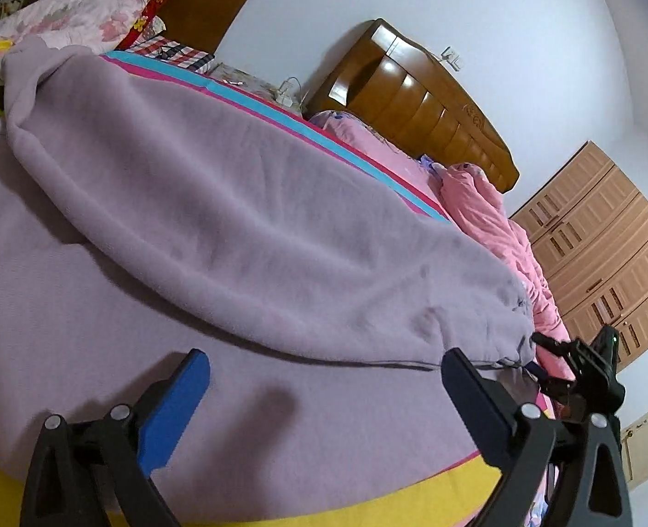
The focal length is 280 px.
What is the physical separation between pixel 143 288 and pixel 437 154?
6.196 ft

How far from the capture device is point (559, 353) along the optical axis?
0.862 feet

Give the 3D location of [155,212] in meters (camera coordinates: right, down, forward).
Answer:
(-0.094, -0.029, 0.138)

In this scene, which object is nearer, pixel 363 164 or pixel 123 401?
pixel 123 401

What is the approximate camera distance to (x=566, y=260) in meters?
1.928

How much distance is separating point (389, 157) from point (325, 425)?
1.221 meters

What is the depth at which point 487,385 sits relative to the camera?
0.080m

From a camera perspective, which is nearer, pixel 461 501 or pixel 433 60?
pixel 461 501

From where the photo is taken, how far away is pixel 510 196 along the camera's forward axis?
2.302 metres

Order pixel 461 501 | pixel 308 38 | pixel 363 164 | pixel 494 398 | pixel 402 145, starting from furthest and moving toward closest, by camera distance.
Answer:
1. pixel 402 145
2. pixel 308 38
3. pixel 363 164
4. pixel 461 501
5. pixel 494 398

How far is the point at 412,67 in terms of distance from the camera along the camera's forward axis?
1255 mm

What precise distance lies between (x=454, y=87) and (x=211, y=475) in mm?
1968

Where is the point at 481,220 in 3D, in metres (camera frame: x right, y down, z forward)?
(0.706, -0.200, 1.128)

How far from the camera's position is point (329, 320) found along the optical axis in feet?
0.571

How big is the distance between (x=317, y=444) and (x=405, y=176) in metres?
1.175

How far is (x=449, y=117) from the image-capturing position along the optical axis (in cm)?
150.5

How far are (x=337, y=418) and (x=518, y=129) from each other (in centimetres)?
252.9

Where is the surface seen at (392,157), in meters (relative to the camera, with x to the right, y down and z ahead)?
(0.314, -0.489, 1.223)

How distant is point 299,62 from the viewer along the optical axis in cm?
124.3

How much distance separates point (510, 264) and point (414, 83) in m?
1.098

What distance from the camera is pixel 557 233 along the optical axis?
6.754 ft

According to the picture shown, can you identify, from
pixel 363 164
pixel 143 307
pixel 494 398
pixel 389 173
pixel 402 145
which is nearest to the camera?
pixel 494 398

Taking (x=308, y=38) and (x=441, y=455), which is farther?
(x=308, y=38)
